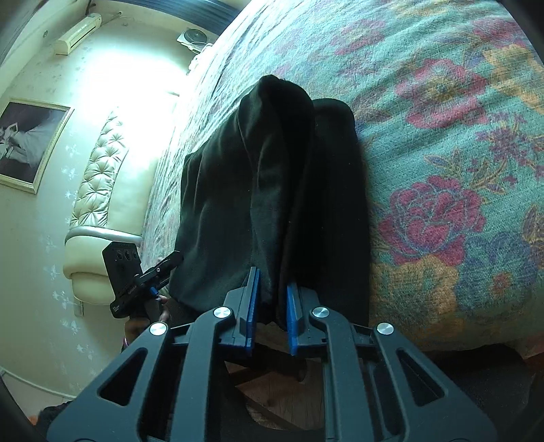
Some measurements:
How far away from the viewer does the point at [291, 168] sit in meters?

0.125

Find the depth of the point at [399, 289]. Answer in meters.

0.101

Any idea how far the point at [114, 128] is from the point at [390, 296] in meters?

1.796

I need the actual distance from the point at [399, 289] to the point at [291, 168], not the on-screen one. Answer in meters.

0.098

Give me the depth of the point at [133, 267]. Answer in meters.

0.286

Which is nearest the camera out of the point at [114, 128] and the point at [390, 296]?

point at [390, 296]

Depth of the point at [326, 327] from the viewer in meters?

0.070

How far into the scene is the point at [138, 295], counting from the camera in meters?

0.208

